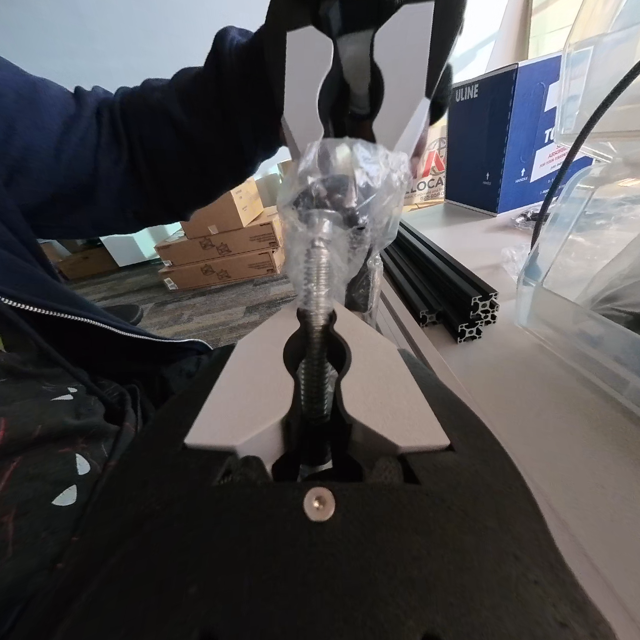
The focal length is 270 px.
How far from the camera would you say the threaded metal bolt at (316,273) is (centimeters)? ~10.8 centimeters
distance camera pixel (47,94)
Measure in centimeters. ~24.5 centimeters
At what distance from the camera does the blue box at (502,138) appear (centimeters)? ~54.4 centimeters
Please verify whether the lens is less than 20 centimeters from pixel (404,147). Yep
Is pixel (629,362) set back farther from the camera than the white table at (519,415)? Nope
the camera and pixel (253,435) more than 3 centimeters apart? Yep
